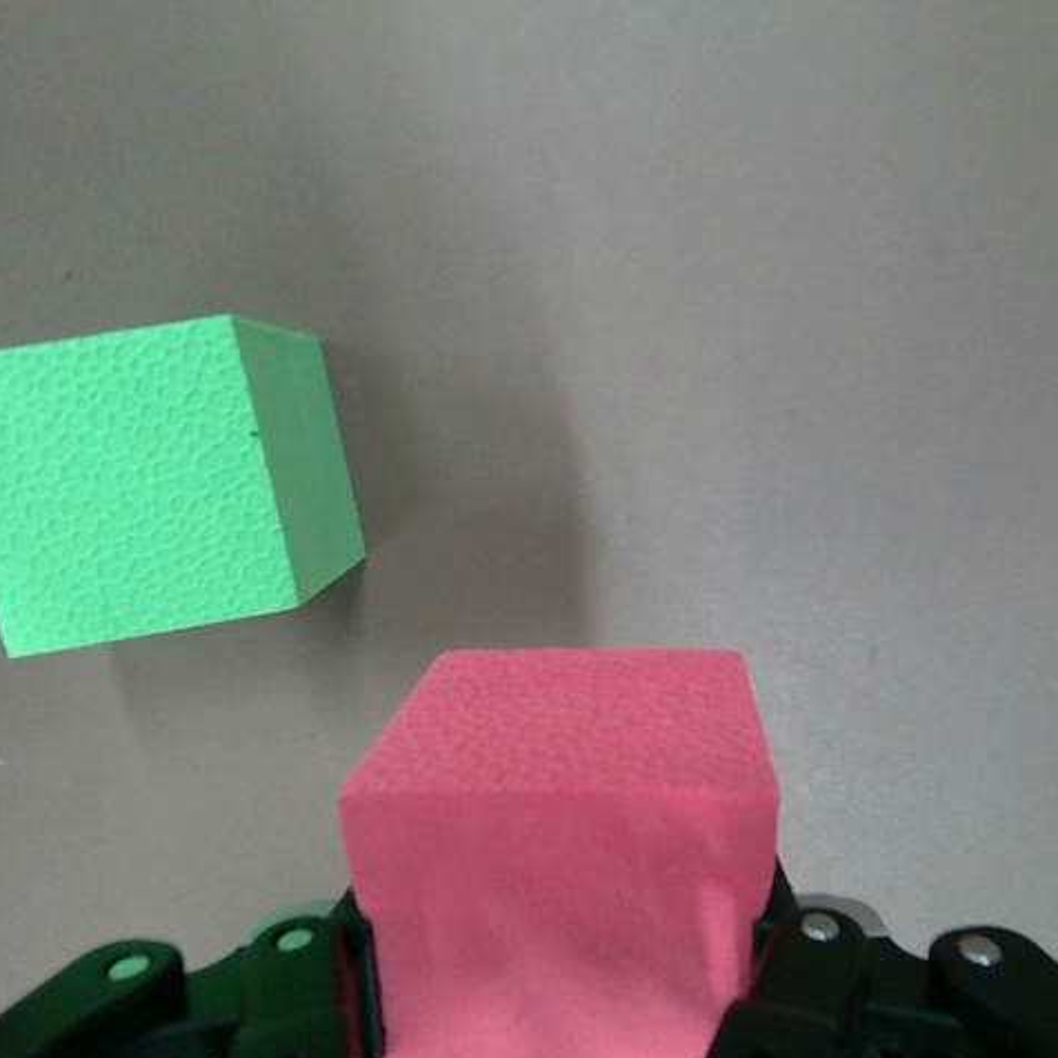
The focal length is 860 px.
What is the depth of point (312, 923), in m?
0.12
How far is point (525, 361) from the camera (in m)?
0.23
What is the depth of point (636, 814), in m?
0.12
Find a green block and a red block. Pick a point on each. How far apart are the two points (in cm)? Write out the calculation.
Green block: pixel (145, 478), depth ≈ 17.2 cm
Red block: pixel (561, 834), depth ≈ 11.7 cm
Offset in the image plane ≈ 10.3 cm
Depth offset = 17.2 − 11.7 = 5.5 cm
Total distance = √(offset in the image plane² + depth offset²) = √(10.3² + 5.5²) = 11.7 cm
